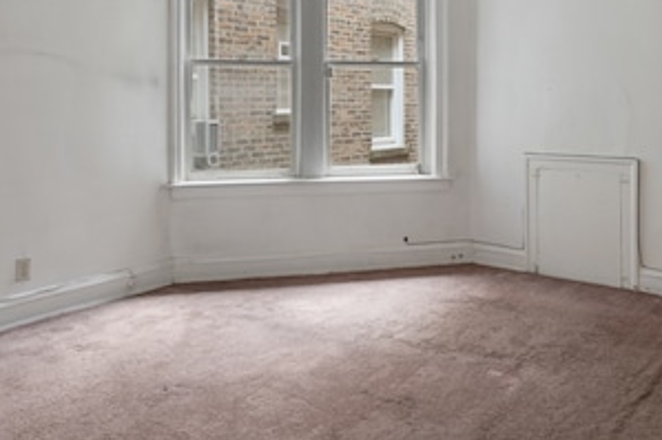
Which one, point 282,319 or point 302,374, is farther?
point 282,319

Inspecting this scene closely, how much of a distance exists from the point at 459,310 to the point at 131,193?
1948 millimetres

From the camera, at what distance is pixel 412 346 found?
3244 mm

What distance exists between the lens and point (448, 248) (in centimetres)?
472

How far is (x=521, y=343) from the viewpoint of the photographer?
10.7ft

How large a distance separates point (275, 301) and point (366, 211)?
95cm

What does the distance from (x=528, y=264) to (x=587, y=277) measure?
384 mm

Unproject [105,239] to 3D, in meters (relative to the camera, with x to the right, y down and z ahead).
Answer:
(-1.25, 0.09, 3.96)

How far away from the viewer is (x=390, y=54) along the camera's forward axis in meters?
4.57

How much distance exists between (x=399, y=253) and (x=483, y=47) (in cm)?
148

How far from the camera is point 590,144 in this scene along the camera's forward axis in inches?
163

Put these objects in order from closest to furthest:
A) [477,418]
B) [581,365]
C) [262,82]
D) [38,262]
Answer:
[477,418] → [581,365] → [38,262] → [262,82]

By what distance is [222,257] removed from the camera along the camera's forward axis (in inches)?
173

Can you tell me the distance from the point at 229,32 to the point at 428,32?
132 cm

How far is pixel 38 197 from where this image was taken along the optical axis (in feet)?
11.8

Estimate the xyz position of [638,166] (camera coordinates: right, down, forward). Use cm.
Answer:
(177, -31, 396)

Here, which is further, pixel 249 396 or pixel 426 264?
pixel 426 264

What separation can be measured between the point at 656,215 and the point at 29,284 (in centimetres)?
340

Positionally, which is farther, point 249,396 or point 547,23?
point 547,23

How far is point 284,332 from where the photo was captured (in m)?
3.46

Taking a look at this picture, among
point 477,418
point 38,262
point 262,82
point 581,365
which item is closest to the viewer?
point 477,418

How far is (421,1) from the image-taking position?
14.8 ft

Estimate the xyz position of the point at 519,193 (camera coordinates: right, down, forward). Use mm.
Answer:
(1221, -183, 4497)
